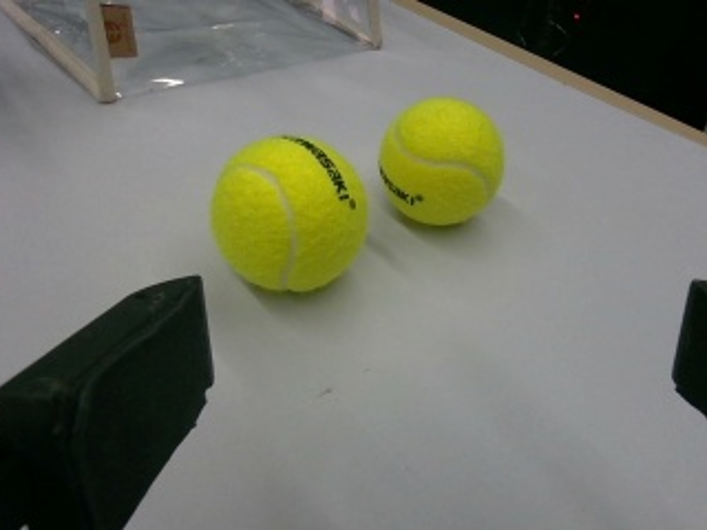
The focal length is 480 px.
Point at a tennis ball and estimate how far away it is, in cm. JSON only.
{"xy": [290, 193], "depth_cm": 17.9}
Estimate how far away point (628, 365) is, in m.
0.220
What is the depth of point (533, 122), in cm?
38.9
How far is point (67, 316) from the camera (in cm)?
19.5
